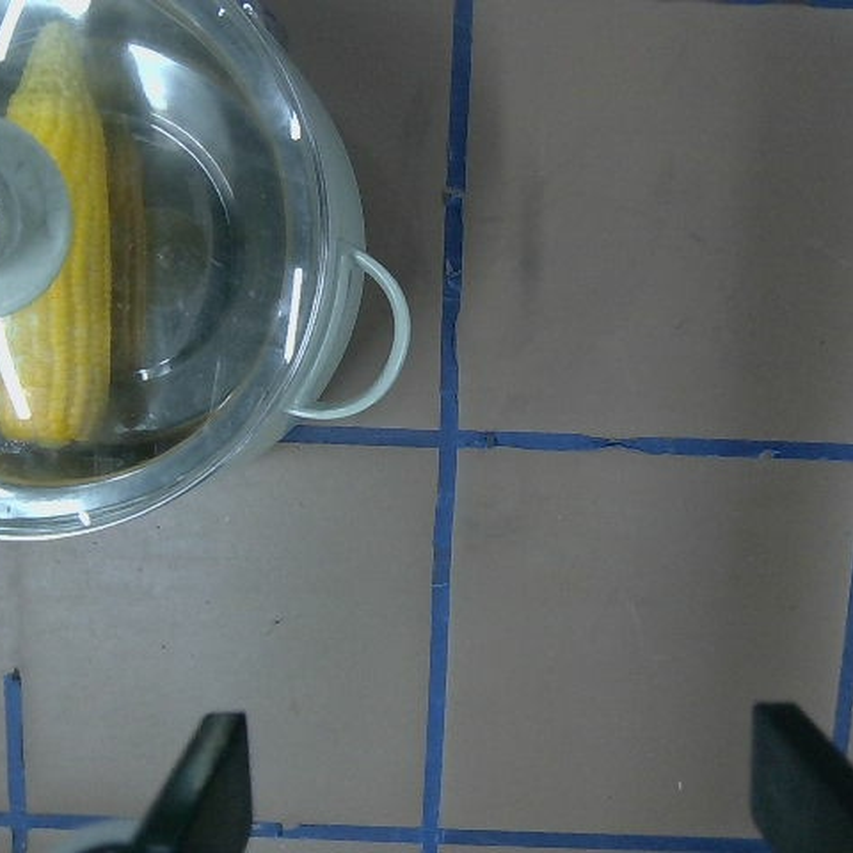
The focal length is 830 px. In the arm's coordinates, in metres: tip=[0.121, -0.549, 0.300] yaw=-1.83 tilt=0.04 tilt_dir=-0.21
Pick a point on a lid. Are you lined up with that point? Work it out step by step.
Lid: at (180, 267)
Where the gripper would land: (458, 491)
Gap right in the image ~ -0.137 m
Gap up in the image ~ 0.121 m
Image right, in the arm's axes = (cos(yaw), sin(yaw)) = (cos(-1.83), sin(-1.83)) = (-0.256, -0.967)
Image up, in the arm's axes = (-sin(yaw), cos(yaw)) = (0.967, -0.256)
Move = gap right * image right + gap up * image up = -0.137 * (-0.256, -0.967) + 0.121 * (0.967, -0.256) = (0.152, 0.102) m
Target = tip + move = (0.121, -0.549) + (0.152, 0.102) = (0.273, -0.447) m
Distance to move = sqrt(0.152**2 + 0.102**2) = 0.183 m
Lined up (within 0.02 m)? 0.183 >= 0.02, so no
